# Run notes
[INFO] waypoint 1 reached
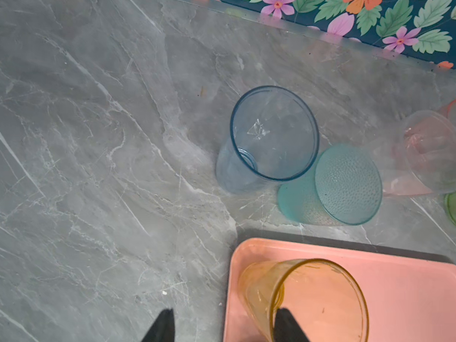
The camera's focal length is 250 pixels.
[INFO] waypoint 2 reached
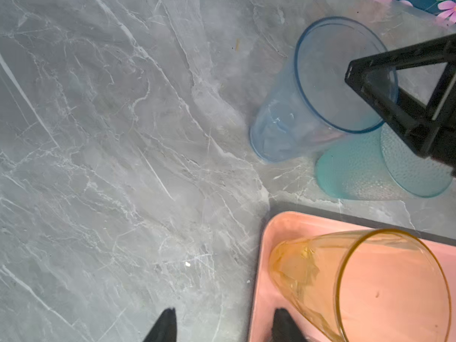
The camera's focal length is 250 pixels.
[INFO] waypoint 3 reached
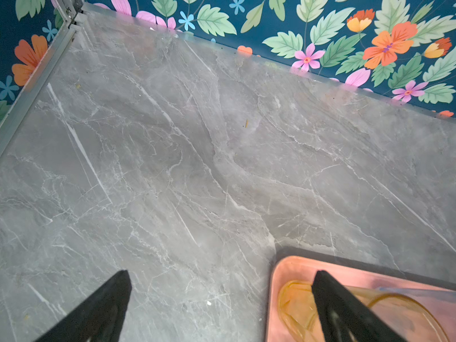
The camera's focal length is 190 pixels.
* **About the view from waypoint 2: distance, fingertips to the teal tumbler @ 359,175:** 19.5 centimeters
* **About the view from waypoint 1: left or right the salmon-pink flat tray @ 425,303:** right
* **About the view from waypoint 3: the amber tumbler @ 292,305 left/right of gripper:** right
